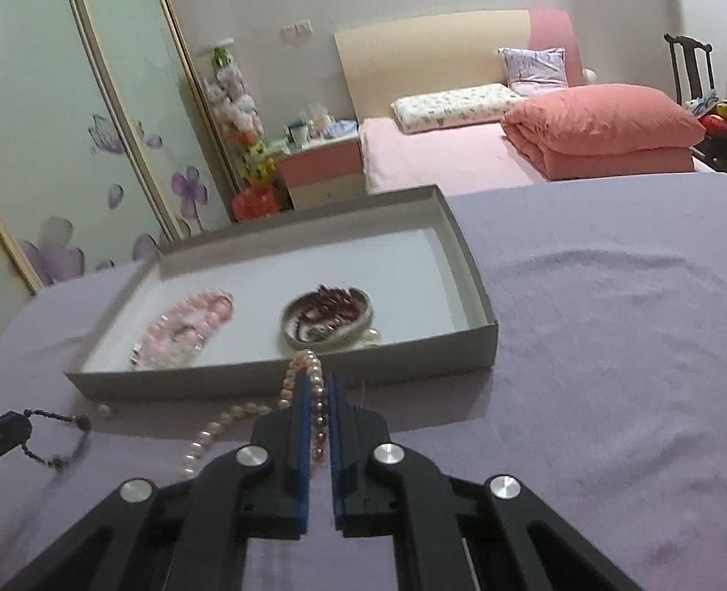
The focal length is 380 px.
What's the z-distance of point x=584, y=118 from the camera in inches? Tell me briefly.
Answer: Roughly 36.0 in from the viewpoint.
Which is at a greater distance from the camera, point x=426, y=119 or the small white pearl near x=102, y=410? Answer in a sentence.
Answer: Point x=426, y=119 sits farther back.
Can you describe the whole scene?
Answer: A dark two-fingered gripper reaches over a table covered with a purple cloth, where a shallow box with a white inside holds beaded jewelry and a round ring-shaped item. A strand of pearl-like beads is at the gripper's fingertips, and a dark beaded loop lies to the left. Behind the table is a bedroom with a pink bed, a nightstand and decorated panels.
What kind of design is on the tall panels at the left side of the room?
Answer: Purple flowers and butterflies
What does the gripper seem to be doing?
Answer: It seems to be moving a strand of pearl-like beads, perhaps to put it in the box with the other jewelry.
